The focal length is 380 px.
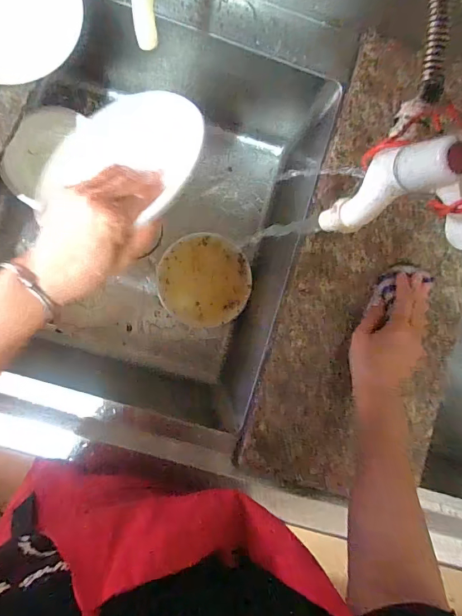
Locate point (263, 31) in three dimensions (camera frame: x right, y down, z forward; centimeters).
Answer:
(4.2, -36.6, 48.1)

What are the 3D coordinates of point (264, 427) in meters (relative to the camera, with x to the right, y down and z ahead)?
(0.040, 0.147, 0.491)

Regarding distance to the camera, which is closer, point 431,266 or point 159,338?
point 431,266

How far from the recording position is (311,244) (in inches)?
19.31

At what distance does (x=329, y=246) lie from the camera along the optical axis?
49.3 centimetres

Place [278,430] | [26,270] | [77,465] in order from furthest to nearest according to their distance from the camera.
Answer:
[278,430], [77,465], [26,270]

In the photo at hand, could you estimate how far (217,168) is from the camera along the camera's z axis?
707 mm

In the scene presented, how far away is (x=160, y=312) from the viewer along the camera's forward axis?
701mm

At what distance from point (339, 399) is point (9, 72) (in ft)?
1.872

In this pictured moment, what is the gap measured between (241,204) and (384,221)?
0.300 m

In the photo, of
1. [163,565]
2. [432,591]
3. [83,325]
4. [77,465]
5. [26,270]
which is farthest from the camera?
[83,325]

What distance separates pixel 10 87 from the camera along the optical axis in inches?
16.56

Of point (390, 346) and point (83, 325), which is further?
point (83, 325)

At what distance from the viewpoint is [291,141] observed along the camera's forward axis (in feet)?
2.288

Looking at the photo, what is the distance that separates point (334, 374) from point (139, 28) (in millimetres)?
431

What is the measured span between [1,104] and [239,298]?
1.499 ft

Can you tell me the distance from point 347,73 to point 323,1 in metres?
0.093

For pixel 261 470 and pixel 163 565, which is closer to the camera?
pixel 163 565

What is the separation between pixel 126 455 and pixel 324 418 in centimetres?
24.9

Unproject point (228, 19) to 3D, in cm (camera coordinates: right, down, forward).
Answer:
(-0.4, -38.2, 47.7)

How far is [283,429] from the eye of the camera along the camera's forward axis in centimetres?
49.4

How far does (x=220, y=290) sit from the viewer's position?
693 mm

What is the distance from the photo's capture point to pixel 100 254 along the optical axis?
0.892 ft
